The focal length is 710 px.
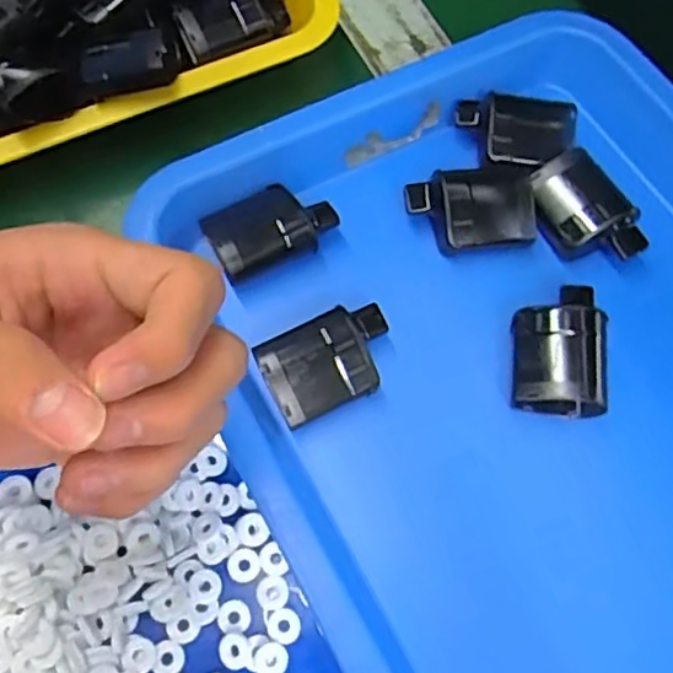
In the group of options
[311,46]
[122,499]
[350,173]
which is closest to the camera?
[122,499]

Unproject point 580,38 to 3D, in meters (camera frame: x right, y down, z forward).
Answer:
(0.119, -0.145, 0.345)

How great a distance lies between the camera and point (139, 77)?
0.34m

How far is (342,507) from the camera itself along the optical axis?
0.953 feet

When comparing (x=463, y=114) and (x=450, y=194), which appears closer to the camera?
(x=450, y=194)

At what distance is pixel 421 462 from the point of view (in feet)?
1.00

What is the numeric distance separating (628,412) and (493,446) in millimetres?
64

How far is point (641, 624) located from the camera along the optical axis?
281mm

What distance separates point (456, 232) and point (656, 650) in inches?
7.34

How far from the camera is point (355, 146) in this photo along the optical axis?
0.34 meters

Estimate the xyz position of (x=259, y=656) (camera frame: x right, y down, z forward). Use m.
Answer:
(-0.030, 0.127, 0.281)

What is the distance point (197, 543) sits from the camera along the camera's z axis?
0.30m

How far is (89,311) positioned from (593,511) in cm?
22.2

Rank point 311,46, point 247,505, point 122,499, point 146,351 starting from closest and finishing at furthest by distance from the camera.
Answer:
point 146,351, point 122,499, point 247,505, point 311,46

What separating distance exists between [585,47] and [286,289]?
0.627ft

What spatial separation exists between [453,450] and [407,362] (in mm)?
43

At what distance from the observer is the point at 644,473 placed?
307 mm

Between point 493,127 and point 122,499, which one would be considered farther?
point 493,127

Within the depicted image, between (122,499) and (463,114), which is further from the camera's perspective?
(463,114)

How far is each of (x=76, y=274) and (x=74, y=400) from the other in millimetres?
43

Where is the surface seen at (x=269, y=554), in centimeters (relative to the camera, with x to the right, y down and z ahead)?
(-2.8, 9.2, 29.8)

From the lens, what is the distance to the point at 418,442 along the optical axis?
305 millimetres

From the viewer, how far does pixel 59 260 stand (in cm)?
18.9
